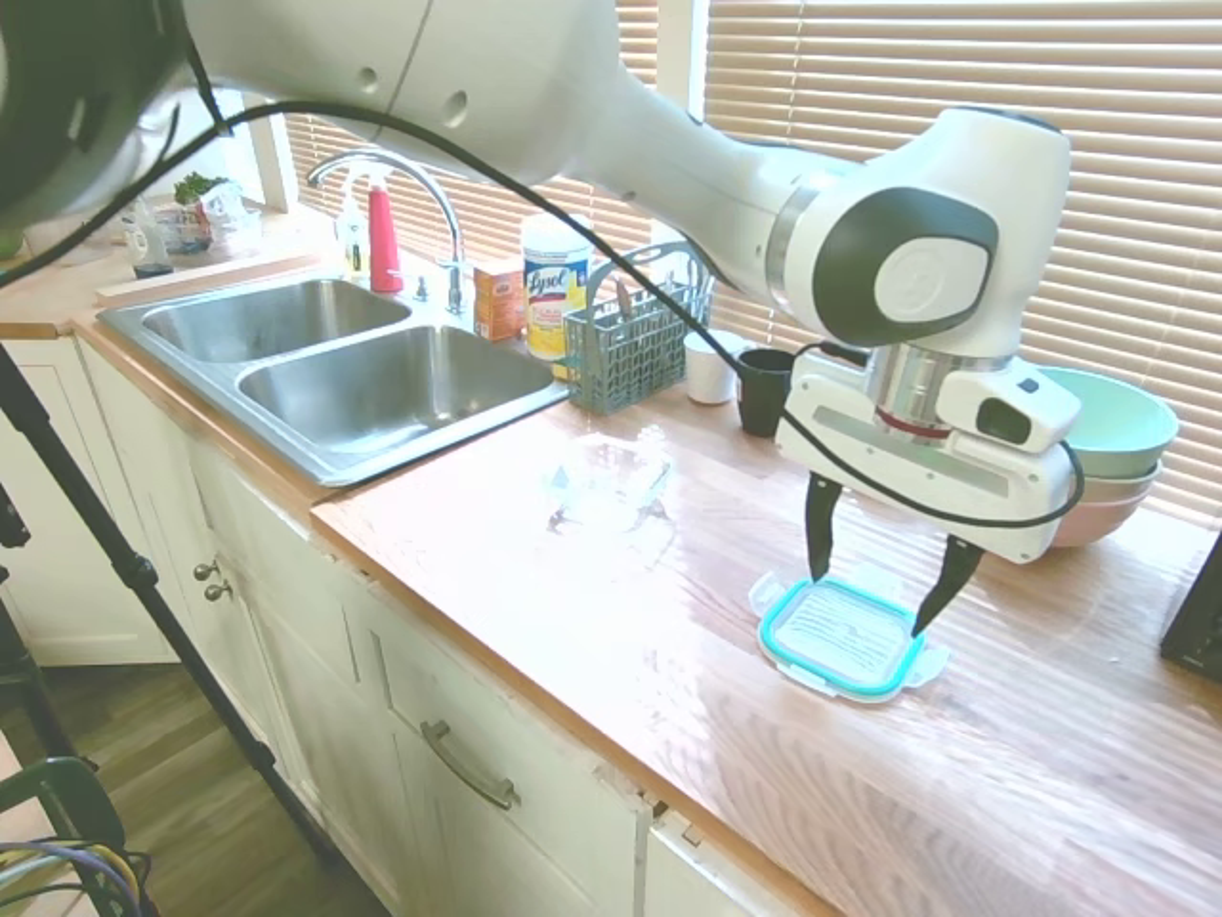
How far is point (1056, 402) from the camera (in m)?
0.446
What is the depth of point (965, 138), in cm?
39.4
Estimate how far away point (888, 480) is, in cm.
52.0
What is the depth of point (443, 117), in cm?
27.9
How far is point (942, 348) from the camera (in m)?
0.444
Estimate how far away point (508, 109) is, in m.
0.281
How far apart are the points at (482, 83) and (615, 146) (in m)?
0.151
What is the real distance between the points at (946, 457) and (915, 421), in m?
0.033
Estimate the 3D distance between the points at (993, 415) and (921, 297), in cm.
10.2
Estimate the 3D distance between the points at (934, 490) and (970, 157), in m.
0.210
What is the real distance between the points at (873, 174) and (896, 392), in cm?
14.3
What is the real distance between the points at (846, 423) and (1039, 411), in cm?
13.0
